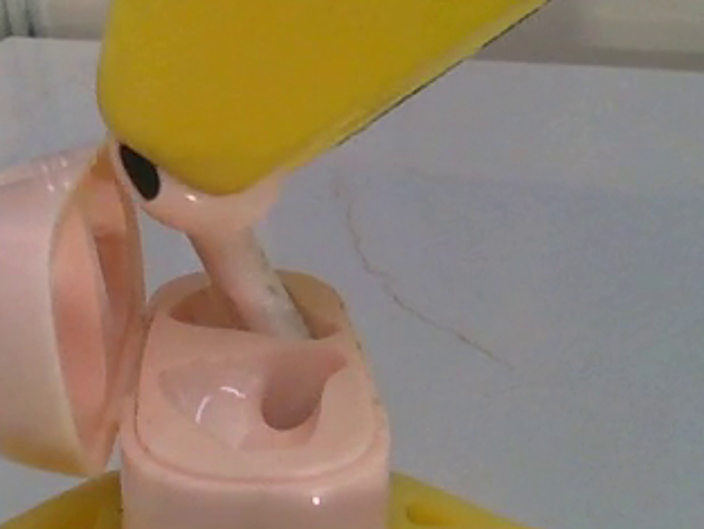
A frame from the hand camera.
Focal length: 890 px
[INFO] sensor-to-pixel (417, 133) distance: 20.3 inches
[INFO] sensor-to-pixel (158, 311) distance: 3.3 inches
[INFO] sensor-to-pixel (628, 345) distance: 13.7 inches
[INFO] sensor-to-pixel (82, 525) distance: 3.0 inches
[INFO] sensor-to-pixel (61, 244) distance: 2.7 inches
